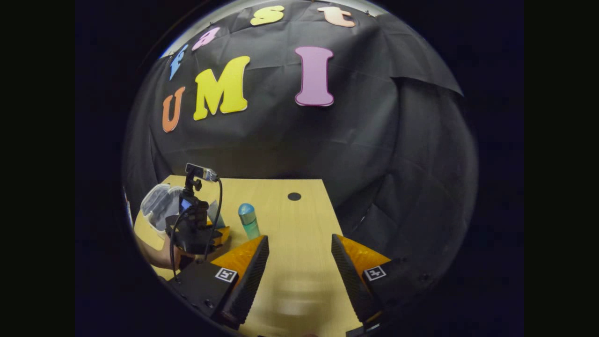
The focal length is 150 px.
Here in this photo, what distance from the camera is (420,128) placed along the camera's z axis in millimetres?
506

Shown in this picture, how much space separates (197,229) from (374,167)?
85.2cm

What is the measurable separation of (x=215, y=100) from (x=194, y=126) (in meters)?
0.203

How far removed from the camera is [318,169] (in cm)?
77.2

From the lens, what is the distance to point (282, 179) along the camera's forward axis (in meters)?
0.796

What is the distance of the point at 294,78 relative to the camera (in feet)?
1.715

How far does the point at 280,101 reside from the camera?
583 millimetres

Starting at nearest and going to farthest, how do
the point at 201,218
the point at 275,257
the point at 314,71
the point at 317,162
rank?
1. the point at 201,218
2. the point at 275,257
3. the point at 314,71
4. the point at 317,162

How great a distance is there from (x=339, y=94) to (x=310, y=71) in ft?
0.581

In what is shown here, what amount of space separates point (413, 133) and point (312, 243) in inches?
28.34

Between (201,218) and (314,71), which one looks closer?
(201,218)

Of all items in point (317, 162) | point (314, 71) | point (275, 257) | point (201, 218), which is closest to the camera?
point (201, 218)

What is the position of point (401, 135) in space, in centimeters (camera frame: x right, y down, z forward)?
(55.3, -28.5, 63.7)

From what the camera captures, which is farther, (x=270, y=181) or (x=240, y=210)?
(x=270, y=181)

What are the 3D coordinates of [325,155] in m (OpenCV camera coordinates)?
(0.142, -0.151, 0.732)

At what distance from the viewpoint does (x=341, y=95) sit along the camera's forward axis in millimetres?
578

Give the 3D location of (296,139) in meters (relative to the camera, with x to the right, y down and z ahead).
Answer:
(0.002, -0.228, 0.683)

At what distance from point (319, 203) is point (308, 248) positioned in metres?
0.236

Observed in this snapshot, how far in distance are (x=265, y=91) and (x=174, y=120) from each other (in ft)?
1.865

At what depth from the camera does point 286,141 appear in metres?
0.687

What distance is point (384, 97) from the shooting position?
0.577 m

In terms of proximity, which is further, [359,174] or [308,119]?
[359,174]

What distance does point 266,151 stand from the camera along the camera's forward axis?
2.343 feet
